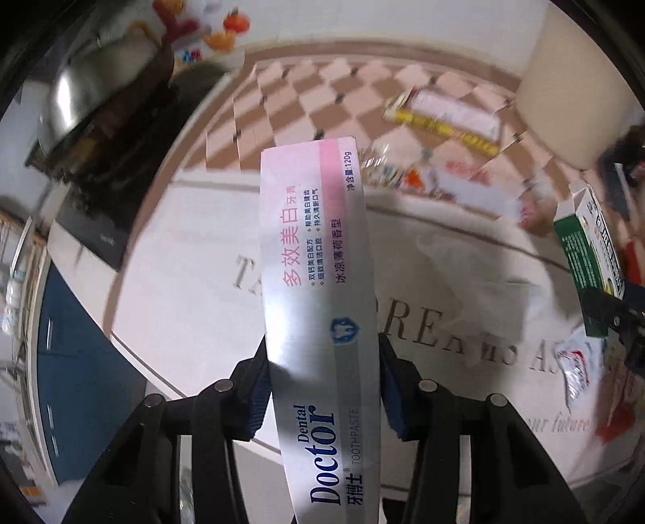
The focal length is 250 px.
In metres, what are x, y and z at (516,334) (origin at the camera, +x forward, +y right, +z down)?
(0.180, 0.181, 0.059)

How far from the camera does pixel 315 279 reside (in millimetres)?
106

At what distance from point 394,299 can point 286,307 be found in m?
0.131

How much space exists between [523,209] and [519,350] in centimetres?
16.4

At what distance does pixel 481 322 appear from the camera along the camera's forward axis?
0.189 metres

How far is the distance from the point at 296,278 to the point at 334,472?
9.7cm

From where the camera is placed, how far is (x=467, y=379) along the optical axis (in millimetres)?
177

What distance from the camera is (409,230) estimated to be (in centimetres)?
23.4

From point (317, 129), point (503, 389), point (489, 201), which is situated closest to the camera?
point (503, 389)

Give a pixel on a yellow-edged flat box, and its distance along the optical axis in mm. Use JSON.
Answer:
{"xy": [447, 117], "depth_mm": 280}

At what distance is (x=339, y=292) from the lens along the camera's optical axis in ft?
0.341

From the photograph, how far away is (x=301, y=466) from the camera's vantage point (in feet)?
0.312

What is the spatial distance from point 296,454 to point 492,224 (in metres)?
0.268

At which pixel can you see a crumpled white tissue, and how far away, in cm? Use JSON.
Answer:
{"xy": [483, 290], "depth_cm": 20.0}

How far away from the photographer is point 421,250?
226 mm

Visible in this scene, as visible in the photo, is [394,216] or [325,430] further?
[394,216]

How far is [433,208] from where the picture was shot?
0.235 metres

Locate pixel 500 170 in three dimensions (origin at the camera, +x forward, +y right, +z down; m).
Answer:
(0.244, 0.226, -0.133)

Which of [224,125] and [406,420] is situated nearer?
[406,420]

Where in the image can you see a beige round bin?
(576, 88)
